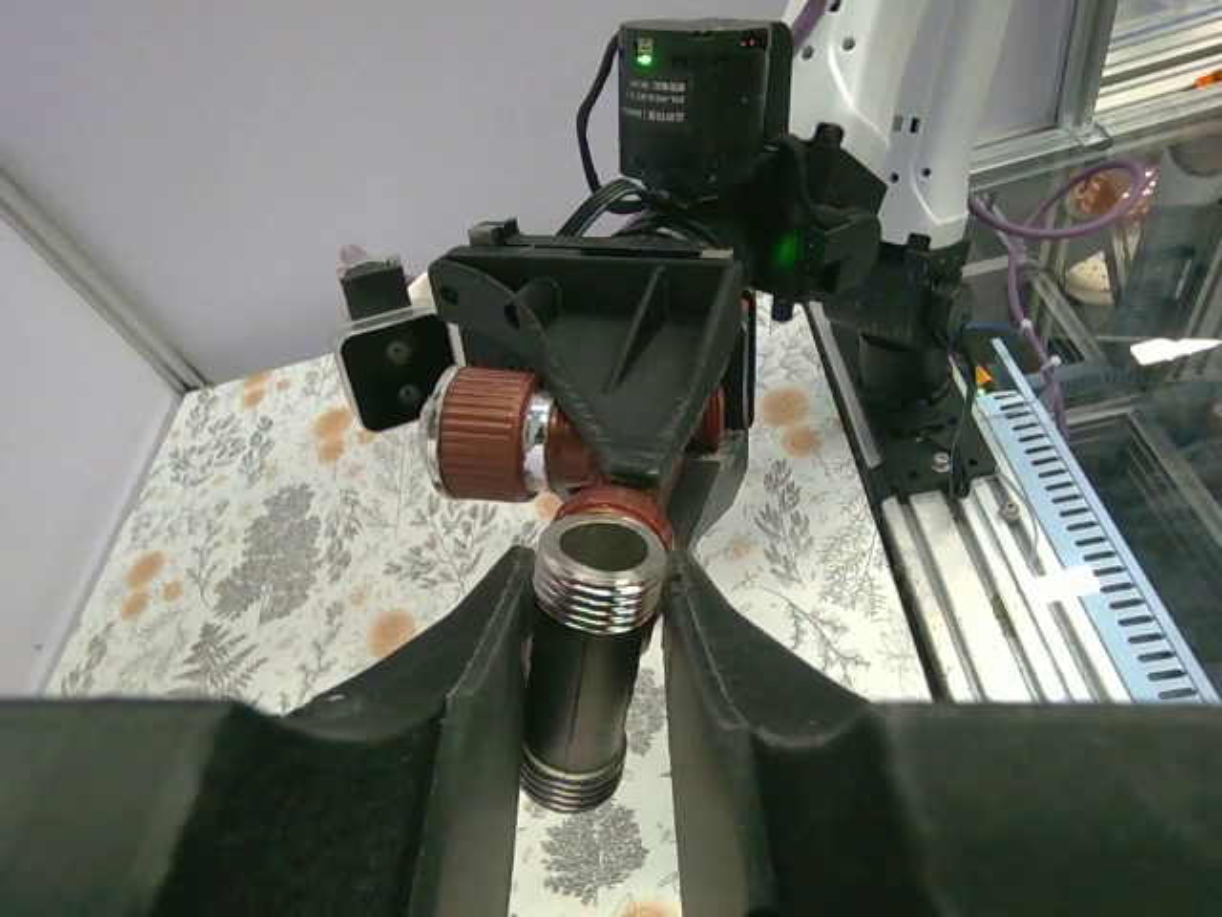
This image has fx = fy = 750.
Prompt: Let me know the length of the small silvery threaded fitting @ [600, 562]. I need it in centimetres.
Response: 5.2cm.

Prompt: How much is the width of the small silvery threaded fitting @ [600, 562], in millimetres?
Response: 18mm.

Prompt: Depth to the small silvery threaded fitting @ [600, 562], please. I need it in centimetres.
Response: 12.8cm.

